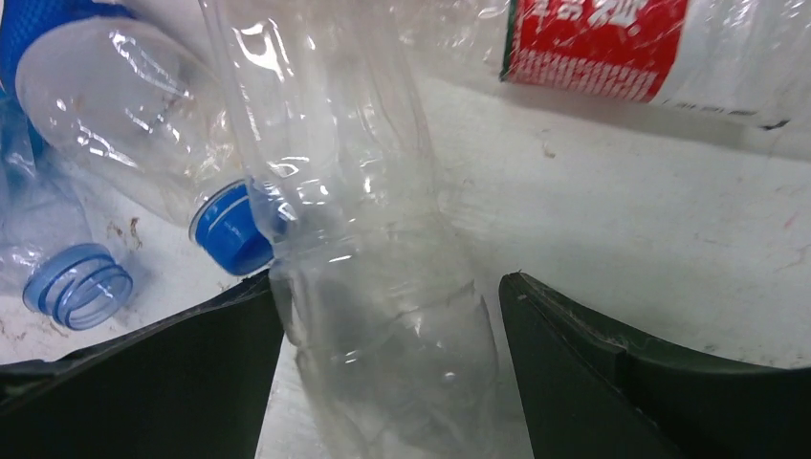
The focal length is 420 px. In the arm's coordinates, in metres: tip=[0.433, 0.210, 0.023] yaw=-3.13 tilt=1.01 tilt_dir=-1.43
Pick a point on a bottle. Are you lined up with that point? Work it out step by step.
Bottle: at (386, 320)
Going straight down, the gripper lands at: (395, 279)
Offset right in the picture ≈ -0.003 m
Offset up in the picture ≈ -0.015 m
Picture right, in the arm's axes = (cos(yaw), sin(yaw)) = (cos(-3.13), sin(-3.13)) = (-1.000, -0.012)
Picture up, in the arm's axes = (-sin(yaw), cos(yaw)) = (0.012, -1.000)
Move = offset right · picture right + offset up · picture up = -0.003 · (-1.000, -0.012) + (-0.015) · (0.012, -1.000) = (0.003, 0.015) m
Goal = tip + move = (0.433, 0.210) + (0.003, 0.015) = (0.436, 0.225) m
Length of the move = √(0.003² + 0.015²) = 0.015 m
Lined up (within 0.02 m)? 0.015 < 0.02, so yes
